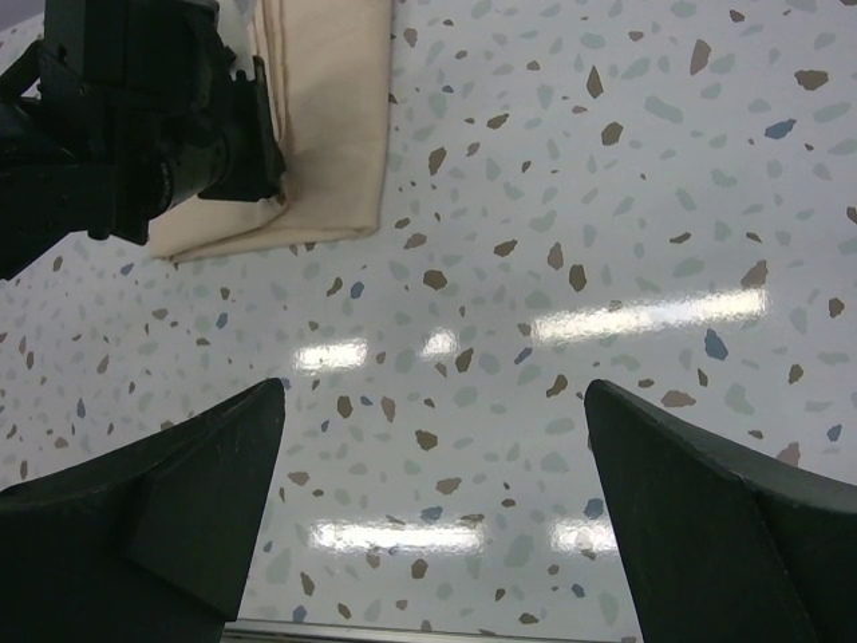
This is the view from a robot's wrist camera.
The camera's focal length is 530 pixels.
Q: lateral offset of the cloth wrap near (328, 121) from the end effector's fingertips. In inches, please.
3.8 left

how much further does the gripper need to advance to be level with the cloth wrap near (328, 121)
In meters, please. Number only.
0.359

